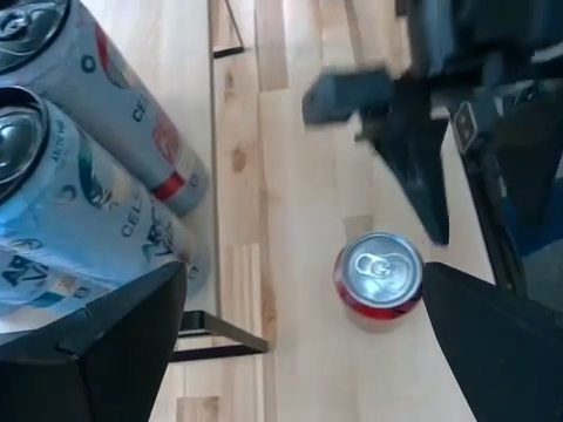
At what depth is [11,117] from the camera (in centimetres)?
13.5

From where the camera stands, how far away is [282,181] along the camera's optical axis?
44.6 centimetres

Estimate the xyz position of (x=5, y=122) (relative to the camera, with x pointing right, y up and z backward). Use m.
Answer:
(-0.100, 0.032, -0.134)

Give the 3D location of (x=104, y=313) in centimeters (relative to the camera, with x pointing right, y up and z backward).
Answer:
(-3.4, -2.0, -7.1)

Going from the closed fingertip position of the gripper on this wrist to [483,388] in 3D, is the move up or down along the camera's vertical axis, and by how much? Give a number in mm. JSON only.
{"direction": "down", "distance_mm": 18}

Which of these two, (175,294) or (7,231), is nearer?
(175,294)

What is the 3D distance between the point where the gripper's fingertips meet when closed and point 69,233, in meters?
0.10

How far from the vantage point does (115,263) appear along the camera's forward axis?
174 millimetres

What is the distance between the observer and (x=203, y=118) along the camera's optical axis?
31.6 cm

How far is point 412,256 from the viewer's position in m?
0.26

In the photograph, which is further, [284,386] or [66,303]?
[284,386]

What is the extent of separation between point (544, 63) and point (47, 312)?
1.103ft

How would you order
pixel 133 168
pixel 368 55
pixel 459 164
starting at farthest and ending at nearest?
pixel 368 55, pixel 459 164, pixel 133 168

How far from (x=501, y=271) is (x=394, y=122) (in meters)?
0.25

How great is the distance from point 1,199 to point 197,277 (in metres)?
0.14

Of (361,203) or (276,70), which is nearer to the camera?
(361,203)

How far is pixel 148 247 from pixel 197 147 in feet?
0.45

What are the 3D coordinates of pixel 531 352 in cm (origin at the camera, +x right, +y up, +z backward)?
(4.5, -2.5, -6.8)

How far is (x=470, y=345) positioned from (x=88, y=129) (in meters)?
0.18

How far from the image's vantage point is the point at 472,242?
38.0 cm

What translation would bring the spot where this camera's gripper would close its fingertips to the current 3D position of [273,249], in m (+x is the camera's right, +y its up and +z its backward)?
(-0.017, -0.022, -0.305)

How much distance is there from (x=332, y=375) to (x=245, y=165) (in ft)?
0.83

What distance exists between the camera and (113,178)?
0.523 ft

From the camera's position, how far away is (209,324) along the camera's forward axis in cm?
22.6

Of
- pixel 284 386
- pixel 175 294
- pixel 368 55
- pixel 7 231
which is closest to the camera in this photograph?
pixel 175 294

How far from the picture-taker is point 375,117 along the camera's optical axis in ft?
0.66

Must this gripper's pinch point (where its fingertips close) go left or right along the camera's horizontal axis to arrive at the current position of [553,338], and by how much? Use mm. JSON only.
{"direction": "right", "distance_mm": 38}
